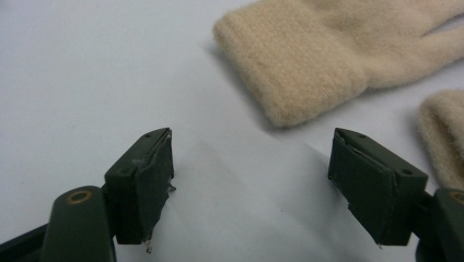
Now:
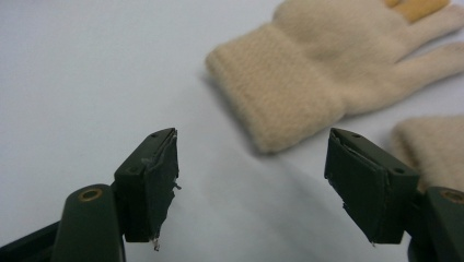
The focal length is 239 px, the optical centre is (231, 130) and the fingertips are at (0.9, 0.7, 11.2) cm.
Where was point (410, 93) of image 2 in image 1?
[439, 68]
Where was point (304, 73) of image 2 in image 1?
[323, 42]
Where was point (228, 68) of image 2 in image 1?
[238, 35]
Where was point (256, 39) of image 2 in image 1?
[270, 6]
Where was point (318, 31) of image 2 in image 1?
out of view
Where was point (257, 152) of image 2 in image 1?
[270, 125]
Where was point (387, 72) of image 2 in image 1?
[414, 45]
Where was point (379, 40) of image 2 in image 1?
[404, 11]
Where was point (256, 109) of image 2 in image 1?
[270, 78]
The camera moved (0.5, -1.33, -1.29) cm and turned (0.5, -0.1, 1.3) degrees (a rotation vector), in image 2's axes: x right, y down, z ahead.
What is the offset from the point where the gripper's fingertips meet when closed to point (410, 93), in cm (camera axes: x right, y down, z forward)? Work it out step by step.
Match in image 1: (439, 68)
Lens distortion: small
Corrected for the turn = (439, 68) rotated by (-0.5, 0.1, -1.3) degrees = (438, 65)
Parallax in x = 438 - 410 = 28 px
Pixels from centre = 438 - 231 = 207 px
Depth = (focal length · move right - pixels from centre · move ahead) / parallax = (239 · 0.5 - 207 · (-1.29)) / 28 = (119.5 - (-267.03)) / 28 = 386.53 / 28 = 13.8 cm
Right of the camera ≈ 10.5 cm
Down from the camera ≈ -2.2 cm
Offset = (right, down, depth) - fingertips = (10.5, -2.2, 13.8) - (0.9, 0.7, 11.2) = (9.6, -2.9, 2.6) cm
Between the fingers? no
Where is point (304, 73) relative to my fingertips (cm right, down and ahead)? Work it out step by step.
Match in image 1: (323, 42)
Lens distortion: small
Corrected for the turn = (323, 42) rotated by (-0.5, 0.1, -1.3) degrees = (321, 42)
Parallax in y = 42 - 73 = -31 px
Pixels from centre = 42 - 130 = -88 px
Depth = (focal length · move down - pixels from centre · move ahead) / parallax = (239 · (-1.33) - (-88) · (-1.29)) / (-31) = (-317.87 - 113.52) / (-31) = -431.39 / (-31) = 13.9 cm
Right of the camera = (x - centre x) · depth / focal length = (304 - 231) · 13.9 / 239 = 4.2 cm
Down from the camera = (y - centre y) · depth / focal length = (73 - 130) · 13.9 / 239 = -3.3 cm
Offset = (right, down, depth) - fingertips = (4.2, -3.3, 13.9) - (0.9, 0.7, 11.2) = (3.3, -4.0, 2.7) cm
Between the fingers? no
